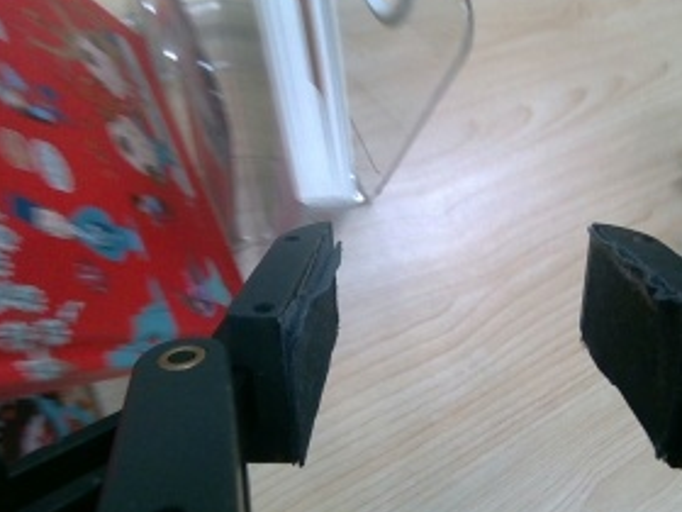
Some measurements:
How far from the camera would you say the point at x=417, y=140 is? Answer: Roughly 310 mm.
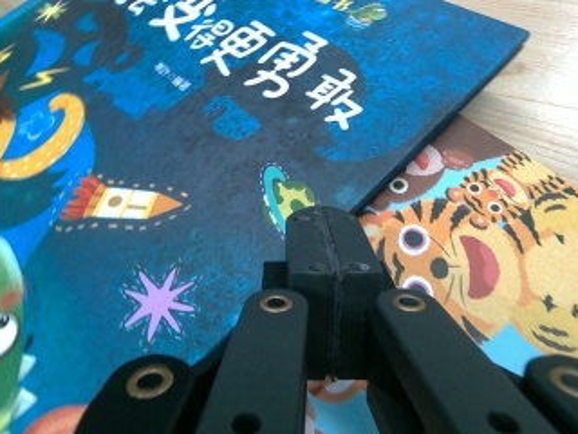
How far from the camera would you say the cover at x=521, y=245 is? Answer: Roughly 106 mm.
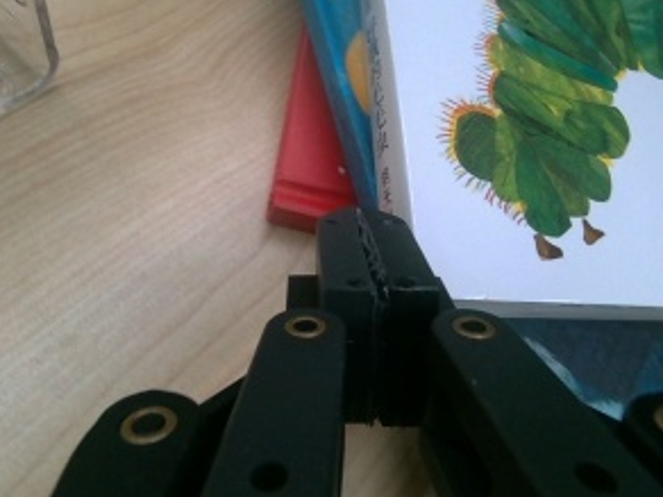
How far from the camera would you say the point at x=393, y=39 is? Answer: Roughly 123 mm.
